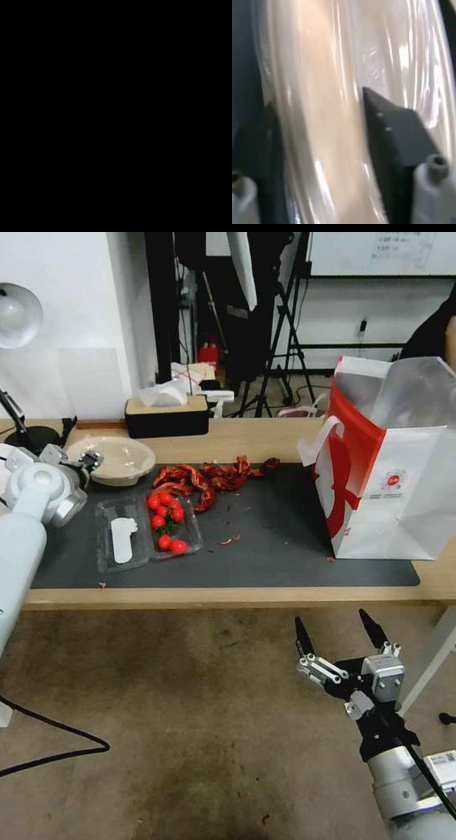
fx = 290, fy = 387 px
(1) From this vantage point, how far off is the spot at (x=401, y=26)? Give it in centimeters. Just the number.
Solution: 18.1
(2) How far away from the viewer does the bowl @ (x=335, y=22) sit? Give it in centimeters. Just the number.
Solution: 14.8
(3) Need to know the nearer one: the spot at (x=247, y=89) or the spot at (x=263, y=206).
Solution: spot at (x=263, y=206)
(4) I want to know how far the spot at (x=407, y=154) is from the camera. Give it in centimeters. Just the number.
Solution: 9.6
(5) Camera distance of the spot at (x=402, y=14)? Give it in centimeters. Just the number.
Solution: 18.2
